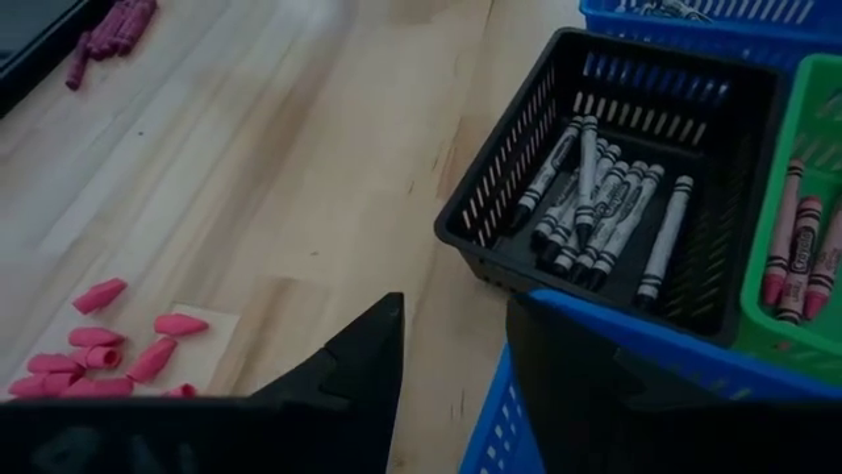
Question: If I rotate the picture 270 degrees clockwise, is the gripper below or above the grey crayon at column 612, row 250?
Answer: below

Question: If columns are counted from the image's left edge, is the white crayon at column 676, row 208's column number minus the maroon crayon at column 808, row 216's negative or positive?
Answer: negative

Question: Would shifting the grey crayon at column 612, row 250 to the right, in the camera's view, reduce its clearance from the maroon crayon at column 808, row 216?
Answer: yes

